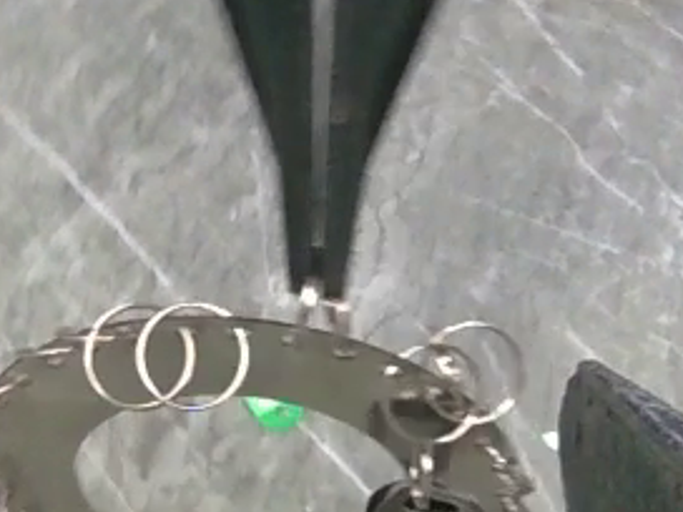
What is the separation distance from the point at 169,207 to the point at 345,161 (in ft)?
1.086

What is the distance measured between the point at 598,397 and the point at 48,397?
0.151 m

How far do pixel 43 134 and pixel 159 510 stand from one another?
0.219 m

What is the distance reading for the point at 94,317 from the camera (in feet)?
1.556

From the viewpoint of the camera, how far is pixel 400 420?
239 mm

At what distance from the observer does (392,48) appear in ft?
0.633

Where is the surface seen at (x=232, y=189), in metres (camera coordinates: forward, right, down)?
(0.533, -0.054, -0.033)

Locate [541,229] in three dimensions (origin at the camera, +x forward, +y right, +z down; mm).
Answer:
(535, 97, -13)

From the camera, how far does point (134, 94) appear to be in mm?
571

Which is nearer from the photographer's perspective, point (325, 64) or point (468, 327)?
point (325, 64)

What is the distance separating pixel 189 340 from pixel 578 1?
0.500 metres

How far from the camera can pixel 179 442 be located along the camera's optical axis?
1.438 feet

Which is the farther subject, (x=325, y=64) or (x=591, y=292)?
(x=591, y=292)

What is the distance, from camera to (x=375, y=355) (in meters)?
0.232

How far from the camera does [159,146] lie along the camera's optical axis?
547 mm

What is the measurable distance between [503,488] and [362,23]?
112 mm

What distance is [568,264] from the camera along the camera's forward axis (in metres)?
0.522

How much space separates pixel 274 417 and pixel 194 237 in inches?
4.13

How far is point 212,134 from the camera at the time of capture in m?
0.556

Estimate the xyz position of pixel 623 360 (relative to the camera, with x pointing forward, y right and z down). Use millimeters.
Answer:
(490, 126, 47)
